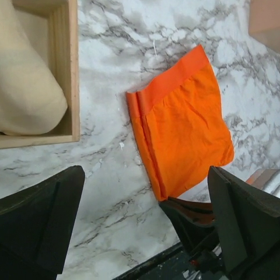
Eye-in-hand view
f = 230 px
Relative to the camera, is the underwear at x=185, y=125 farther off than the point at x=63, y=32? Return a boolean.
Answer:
True
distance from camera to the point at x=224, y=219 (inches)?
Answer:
4.3
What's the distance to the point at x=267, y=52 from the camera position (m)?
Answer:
0.546
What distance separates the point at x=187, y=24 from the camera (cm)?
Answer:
34.0
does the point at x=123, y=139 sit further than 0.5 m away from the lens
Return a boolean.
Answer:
False
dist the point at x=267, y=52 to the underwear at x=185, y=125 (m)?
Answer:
0.379
